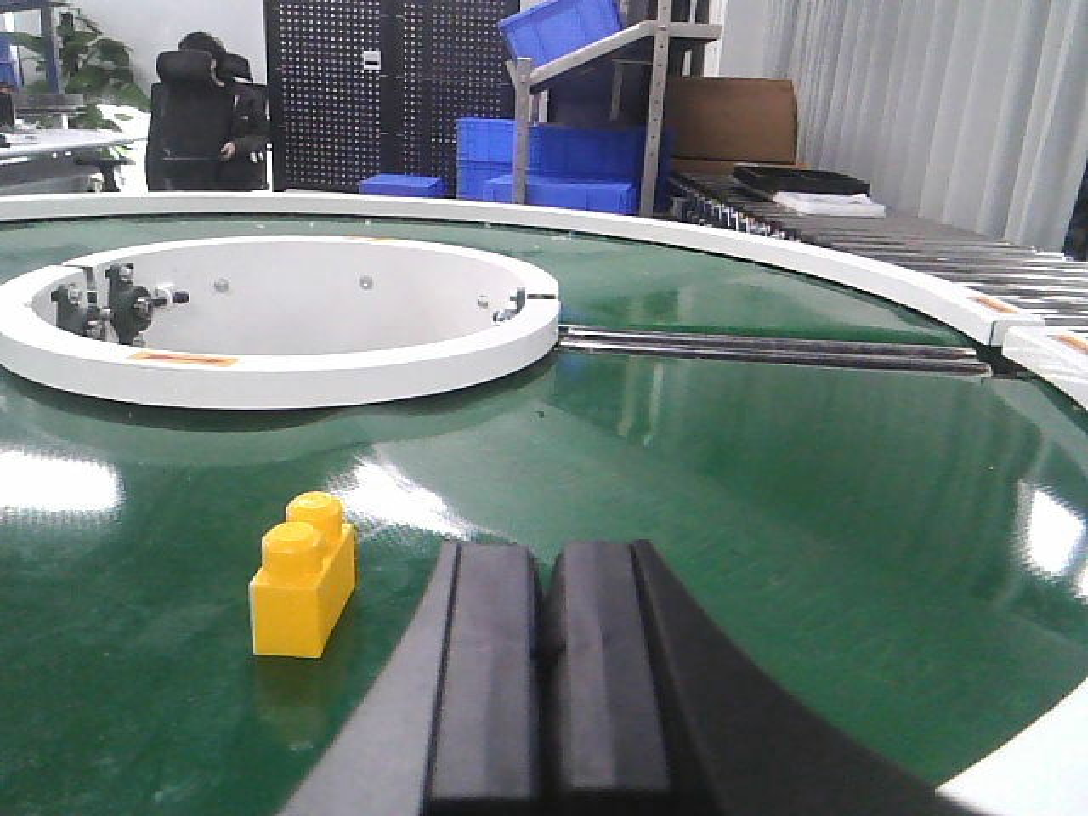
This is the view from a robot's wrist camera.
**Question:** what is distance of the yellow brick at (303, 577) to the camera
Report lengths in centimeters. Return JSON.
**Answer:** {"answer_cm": 39.1}

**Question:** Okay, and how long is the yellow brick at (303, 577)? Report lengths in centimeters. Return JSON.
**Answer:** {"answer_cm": 7.9}

